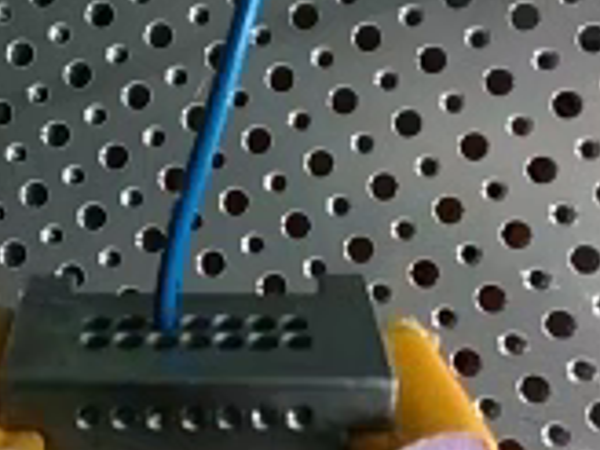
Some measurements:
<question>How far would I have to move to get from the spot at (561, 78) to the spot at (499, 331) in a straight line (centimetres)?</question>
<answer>7.5 centimetres.</answer>
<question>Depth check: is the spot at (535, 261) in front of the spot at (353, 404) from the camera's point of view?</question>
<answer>No.</answer>
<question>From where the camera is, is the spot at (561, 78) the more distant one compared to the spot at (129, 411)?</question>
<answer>Yes.</answer>
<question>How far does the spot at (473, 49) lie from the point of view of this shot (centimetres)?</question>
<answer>32.9 centimetres.</answer>
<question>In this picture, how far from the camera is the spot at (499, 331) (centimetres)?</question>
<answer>33.0 centimetres.</answer>
